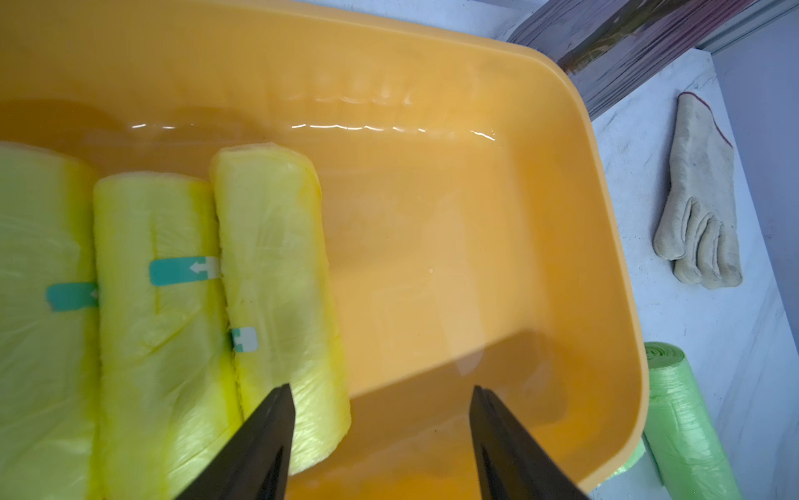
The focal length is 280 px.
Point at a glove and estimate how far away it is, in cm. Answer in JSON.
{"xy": [700, 207], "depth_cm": 33.2}
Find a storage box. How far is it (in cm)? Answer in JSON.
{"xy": [454, 108], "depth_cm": 21.3}
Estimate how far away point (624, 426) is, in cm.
17.3
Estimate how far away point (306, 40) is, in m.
0.14
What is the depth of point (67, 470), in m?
0.10
